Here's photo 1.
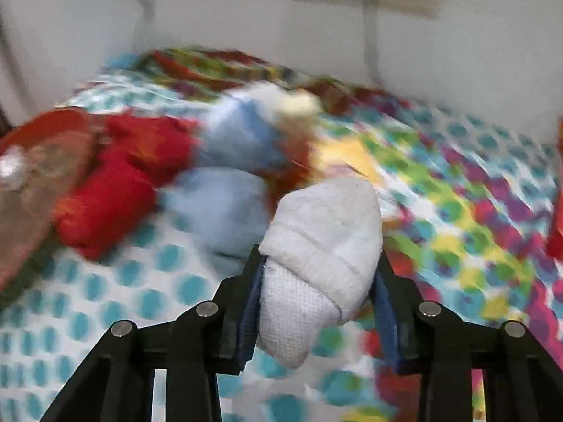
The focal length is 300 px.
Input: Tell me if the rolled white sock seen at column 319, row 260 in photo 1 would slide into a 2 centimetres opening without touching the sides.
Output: nope
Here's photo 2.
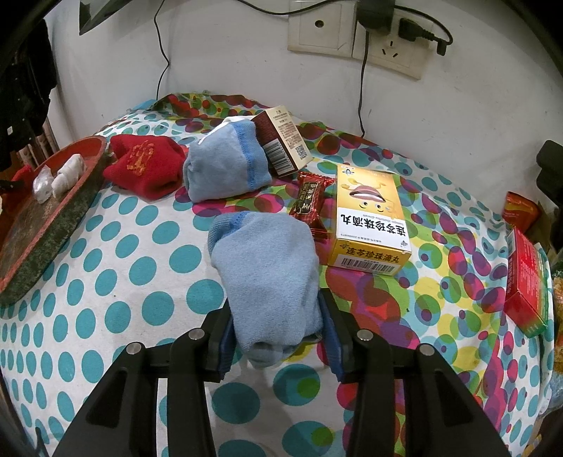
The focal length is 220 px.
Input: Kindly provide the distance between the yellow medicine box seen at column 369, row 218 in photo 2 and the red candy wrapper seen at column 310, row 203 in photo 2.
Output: 4.4 centimetres
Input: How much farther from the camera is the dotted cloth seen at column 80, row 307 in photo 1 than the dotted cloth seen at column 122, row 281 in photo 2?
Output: 2.9 centimetres
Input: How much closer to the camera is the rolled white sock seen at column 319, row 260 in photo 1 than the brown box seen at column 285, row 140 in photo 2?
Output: 7.5 centimetres
